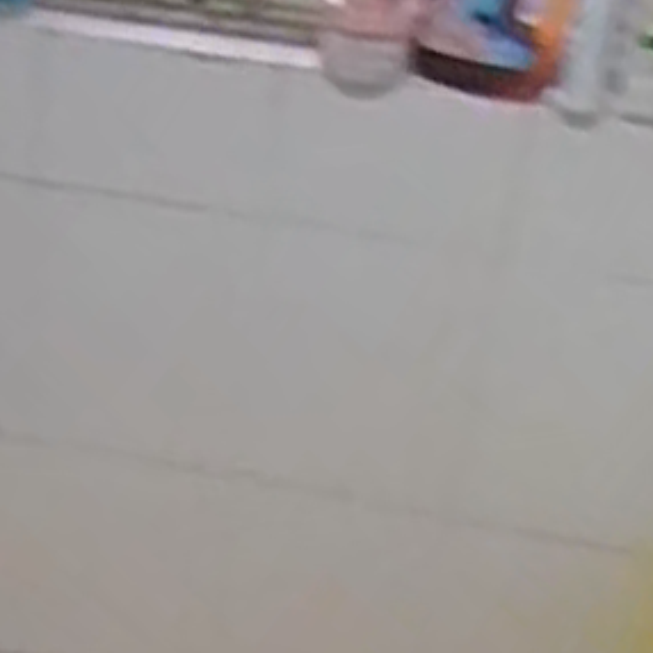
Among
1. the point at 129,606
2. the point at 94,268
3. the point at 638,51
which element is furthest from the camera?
the point at 129,606

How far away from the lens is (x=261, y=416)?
1809 mm

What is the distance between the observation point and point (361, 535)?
189.0 centimetres

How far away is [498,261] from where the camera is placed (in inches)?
66.12

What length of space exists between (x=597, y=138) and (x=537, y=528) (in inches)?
20.58

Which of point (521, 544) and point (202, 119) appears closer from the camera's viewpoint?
point (202, 119)

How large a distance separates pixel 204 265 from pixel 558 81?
438 millimetres

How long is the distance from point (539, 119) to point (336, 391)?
419 millimetres

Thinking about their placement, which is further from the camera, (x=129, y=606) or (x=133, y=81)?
(x=129, y=606)

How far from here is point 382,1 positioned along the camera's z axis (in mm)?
1523

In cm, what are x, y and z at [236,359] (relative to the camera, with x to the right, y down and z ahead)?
(-10.4, 3.8, 177.2)

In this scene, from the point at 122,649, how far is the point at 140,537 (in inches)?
6.79

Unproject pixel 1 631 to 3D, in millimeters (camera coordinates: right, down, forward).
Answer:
(-417, 391, 1926)

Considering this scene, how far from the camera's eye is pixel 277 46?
1.68 meters

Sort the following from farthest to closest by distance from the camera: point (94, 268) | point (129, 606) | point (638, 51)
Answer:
point (129, 606) → point (94, 268) → point (638, 51)

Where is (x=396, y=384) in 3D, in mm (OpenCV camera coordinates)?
(80, 68, 1791)

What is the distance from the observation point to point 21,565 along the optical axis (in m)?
1.89

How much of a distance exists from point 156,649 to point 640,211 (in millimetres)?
827

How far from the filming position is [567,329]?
171.8 cm

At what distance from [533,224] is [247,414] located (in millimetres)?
407

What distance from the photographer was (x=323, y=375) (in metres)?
1.79

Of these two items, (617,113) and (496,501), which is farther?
(496,501)

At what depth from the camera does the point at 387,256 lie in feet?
5.59
